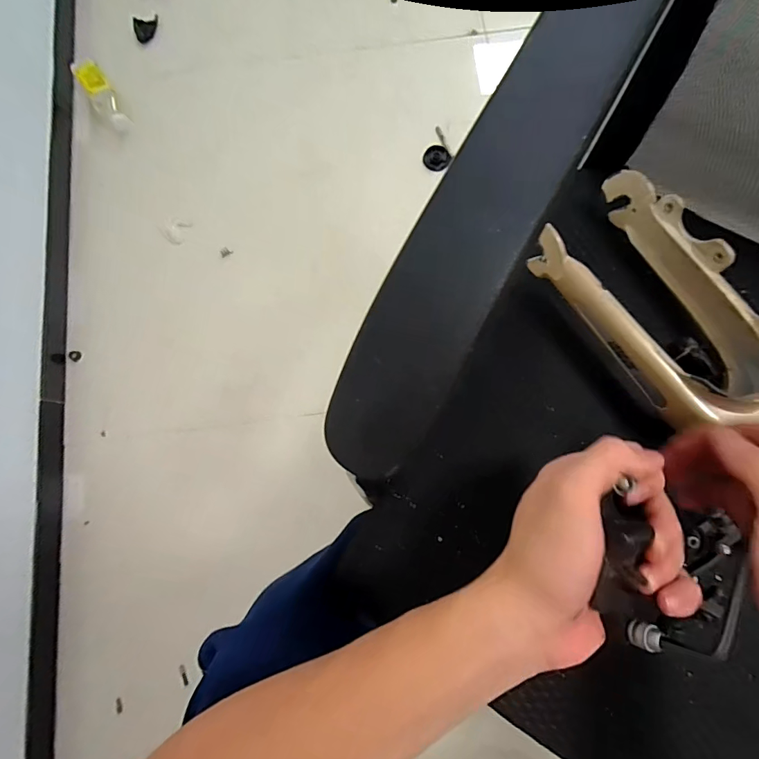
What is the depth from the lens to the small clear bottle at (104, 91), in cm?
93.2
